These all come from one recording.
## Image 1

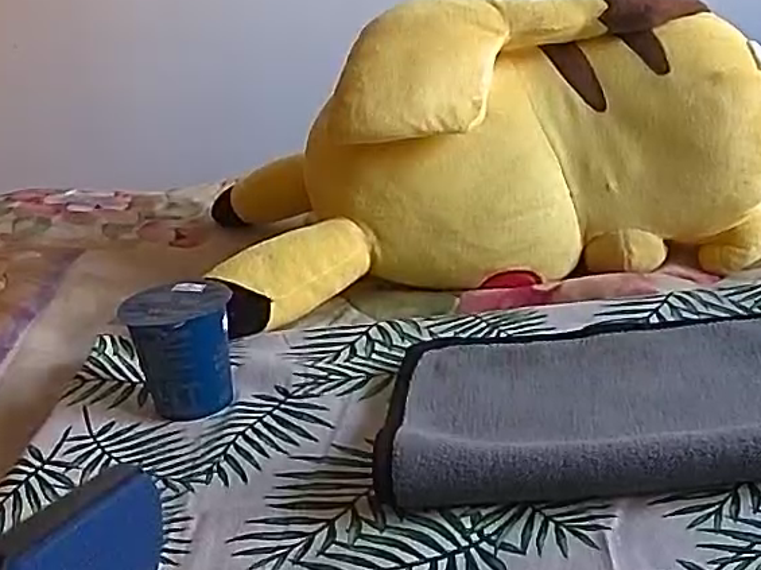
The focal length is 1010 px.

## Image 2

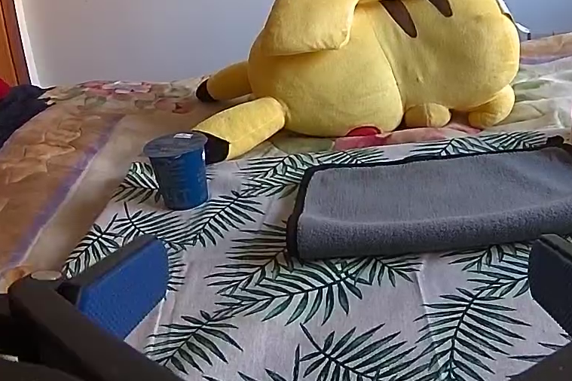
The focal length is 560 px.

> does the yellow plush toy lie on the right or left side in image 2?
right
